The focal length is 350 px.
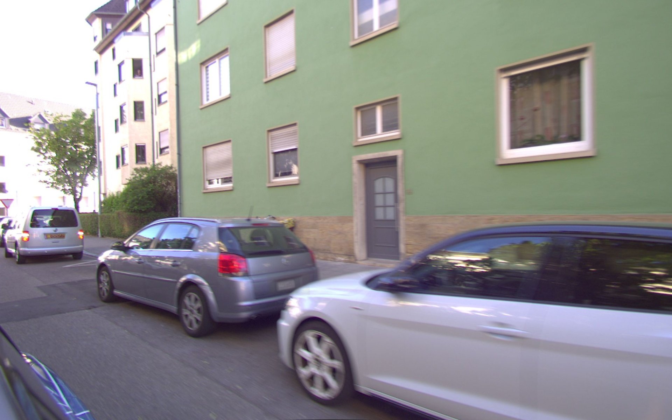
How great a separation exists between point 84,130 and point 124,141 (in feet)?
46.3

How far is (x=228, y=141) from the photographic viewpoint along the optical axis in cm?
1166

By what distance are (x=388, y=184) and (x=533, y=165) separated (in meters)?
2.94

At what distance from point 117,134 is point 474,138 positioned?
28.3 m

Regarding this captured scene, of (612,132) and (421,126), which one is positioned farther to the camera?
(421,126)

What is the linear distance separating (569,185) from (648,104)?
54.0 inches

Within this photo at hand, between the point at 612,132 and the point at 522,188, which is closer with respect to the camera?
the point at 612,132

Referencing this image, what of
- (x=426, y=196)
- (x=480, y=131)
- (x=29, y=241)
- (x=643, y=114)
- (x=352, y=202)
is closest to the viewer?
(x=643, y=114)

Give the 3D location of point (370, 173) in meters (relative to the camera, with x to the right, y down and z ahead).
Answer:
(0.93, -0.79, 8.09)

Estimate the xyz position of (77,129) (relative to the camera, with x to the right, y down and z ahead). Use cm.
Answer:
(-2185, -665, 3011)

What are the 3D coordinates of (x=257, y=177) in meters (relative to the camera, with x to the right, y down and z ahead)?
(-2.21, -0.91, 10.53)

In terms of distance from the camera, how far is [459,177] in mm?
6492

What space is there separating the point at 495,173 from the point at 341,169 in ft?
11.4

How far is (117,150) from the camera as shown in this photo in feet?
88.2

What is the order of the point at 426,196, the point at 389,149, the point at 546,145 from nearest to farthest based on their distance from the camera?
1. the point at 546,145
2. the point at 426,196
3. the point at 389,149

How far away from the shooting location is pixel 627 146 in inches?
194

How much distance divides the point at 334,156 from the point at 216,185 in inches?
220

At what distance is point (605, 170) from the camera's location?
16.7ft

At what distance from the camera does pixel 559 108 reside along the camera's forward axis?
19.1ft

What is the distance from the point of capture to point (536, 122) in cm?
607

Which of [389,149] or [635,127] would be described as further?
[389,149]

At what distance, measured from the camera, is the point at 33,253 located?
10807mm

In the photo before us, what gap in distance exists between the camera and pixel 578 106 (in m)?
5.60
